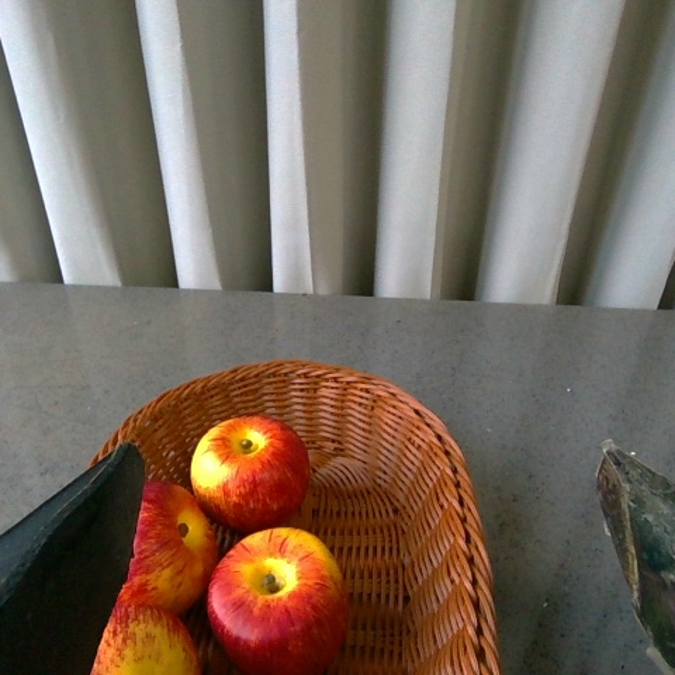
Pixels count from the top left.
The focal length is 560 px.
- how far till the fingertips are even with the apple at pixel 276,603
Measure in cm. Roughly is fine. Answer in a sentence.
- Projected onto the approach axis, the distance from the fingertips to the apple at pixel 276,603 comes to 9 centimeters.
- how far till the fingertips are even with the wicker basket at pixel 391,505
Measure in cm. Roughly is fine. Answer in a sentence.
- Projected onto the approach axis, the distance from the fingertips to the wicker basket at pixel 391,505 comes to 20 centimeters.
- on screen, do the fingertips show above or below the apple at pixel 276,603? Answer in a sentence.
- In the shot, the fingertips are above the apple at pixel 276,603.
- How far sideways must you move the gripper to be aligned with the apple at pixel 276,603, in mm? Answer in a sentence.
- Measured sideways from the fingers, the position of the apple at pixel 276,603 is 26 millimeters to the left.
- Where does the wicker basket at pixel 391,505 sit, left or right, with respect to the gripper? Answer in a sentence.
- The wicker basket at pixel 391,505 lies to the gripper's right.
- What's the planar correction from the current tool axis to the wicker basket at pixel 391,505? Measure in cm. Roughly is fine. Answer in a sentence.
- The in-plane displacement from the gripper axis to the wicker basket at pixel 391,505 amounts to 4 centimeters to the right and 22 centimeters down.
